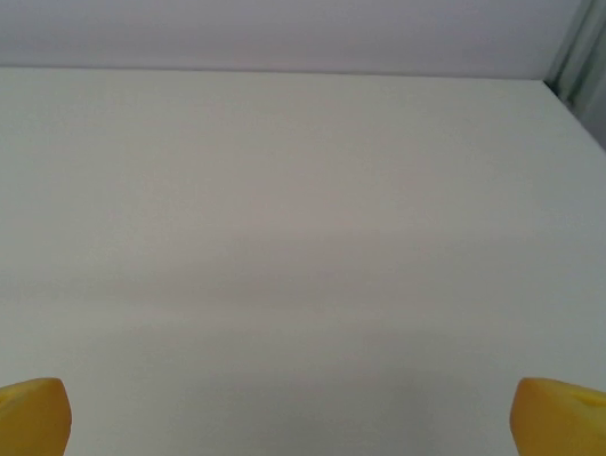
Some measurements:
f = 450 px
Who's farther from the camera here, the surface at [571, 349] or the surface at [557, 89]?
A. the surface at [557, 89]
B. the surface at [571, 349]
A
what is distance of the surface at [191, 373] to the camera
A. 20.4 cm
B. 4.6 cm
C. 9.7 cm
A
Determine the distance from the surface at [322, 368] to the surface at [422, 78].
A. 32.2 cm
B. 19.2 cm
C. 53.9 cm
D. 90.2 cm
A
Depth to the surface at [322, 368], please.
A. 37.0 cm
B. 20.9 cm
B
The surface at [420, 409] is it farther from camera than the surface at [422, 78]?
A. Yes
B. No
B
